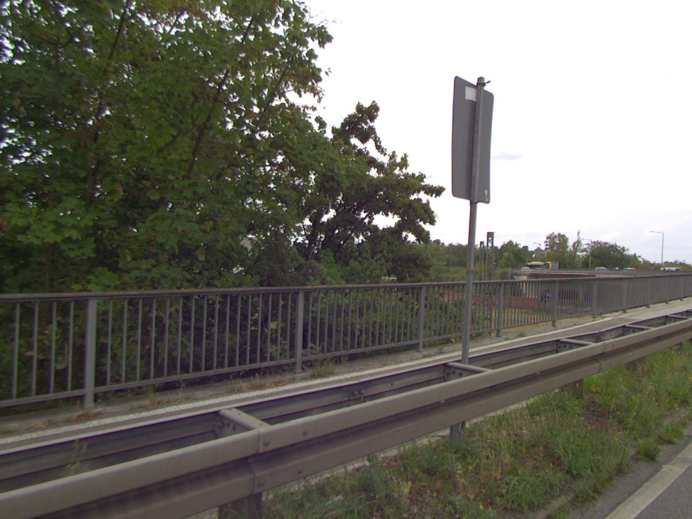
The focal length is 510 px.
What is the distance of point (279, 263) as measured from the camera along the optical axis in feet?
32.1

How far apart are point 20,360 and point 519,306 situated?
10.7m

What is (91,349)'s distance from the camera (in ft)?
31.2

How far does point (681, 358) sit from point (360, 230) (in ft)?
21.5

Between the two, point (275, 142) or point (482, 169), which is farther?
point (275, 142)

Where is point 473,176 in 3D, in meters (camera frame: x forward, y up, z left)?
(4.14, 0.64, -1.03)

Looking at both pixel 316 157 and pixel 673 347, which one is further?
pixel 673 347

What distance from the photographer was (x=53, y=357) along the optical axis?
8.30 metres

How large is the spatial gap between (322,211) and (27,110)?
6237 millimetres

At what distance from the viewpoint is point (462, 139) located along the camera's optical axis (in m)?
4.02

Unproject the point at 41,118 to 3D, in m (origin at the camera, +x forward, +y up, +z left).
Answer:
(6.58, 1.74, 3.90)

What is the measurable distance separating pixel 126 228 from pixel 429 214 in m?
6.16

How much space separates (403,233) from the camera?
14.1m

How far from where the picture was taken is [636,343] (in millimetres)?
5744

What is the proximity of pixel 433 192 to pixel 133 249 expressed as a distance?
275 inches

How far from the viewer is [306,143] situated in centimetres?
686

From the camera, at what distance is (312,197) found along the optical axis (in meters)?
10.6

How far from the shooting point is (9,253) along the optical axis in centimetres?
690

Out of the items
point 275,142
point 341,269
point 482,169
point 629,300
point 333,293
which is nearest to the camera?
point 482,169

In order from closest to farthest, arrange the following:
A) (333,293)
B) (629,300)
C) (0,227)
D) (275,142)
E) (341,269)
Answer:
(0,227) < (275,142) < (333,293) < (341,269) < (629,300)

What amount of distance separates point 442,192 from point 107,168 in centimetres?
686

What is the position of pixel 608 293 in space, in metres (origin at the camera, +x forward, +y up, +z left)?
(13.24, -0.85, -6.76)

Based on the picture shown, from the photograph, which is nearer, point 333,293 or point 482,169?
point 482,169
